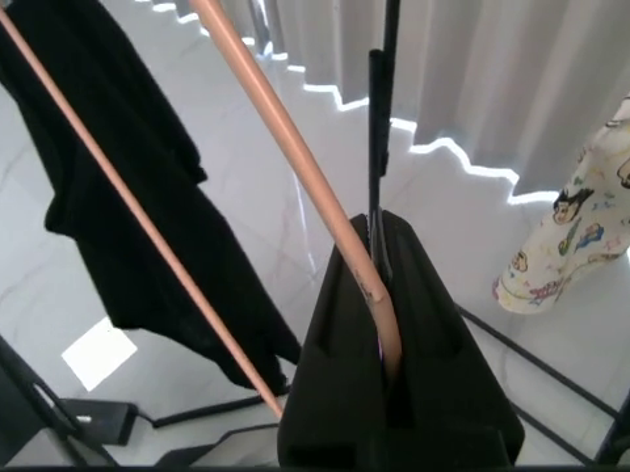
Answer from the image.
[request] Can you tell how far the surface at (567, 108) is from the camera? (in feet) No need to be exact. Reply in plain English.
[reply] Somewhere near 4 ft.
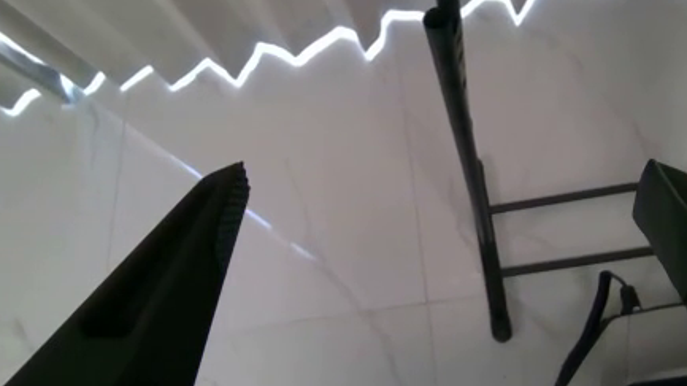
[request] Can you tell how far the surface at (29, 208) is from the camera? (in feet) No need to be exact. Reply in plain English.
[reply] Somewhere near 5 ft.
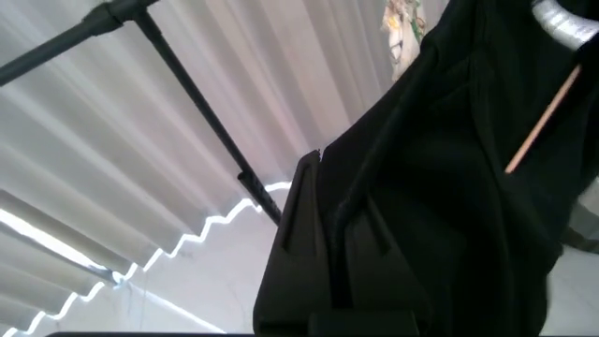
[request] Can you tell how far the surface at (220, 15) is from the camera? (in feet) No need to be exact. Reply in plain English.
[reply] Somewhere near 3 ft.
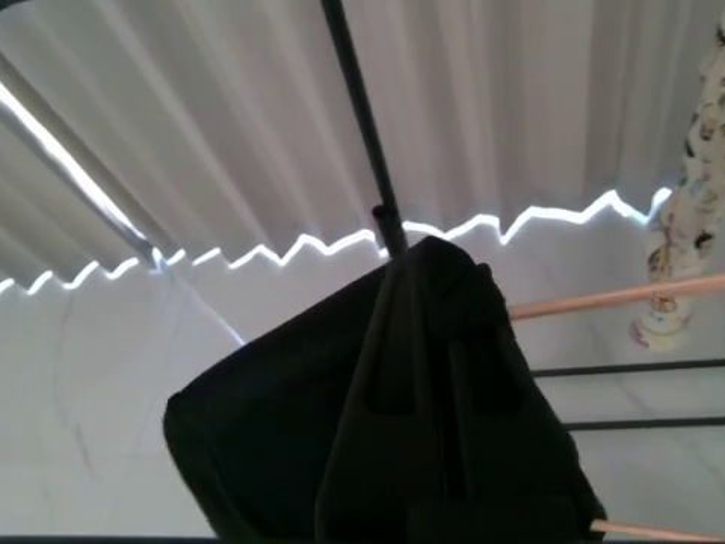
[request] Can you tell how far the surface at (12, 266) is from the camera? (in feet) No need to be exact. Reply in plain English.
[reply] Somewhere near 6 ft.
